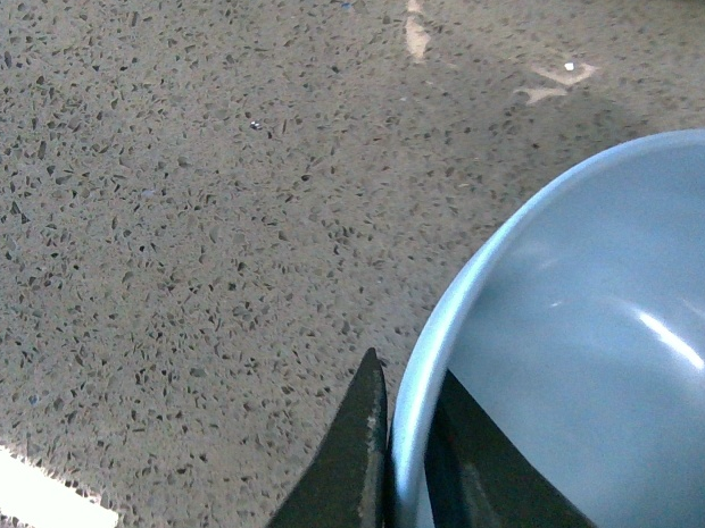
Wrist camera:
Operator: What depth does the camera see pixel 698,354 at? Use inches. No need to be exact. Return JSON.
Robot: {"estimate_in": 5}
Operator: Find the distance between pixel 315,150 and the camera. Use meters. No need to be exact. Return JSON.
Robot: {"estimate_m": 0.15}
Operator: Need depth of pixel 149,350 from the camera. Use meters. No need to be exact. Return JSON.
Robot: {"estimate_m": 0.13}
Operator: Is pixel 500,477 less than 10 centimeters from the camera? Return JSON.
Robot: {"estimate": true}
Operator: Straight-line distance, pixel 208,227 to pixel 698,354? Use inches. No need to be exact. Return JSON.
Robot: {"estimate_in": 6}
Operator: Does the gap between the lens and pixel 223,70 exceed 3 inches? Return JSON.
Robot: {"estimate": true}
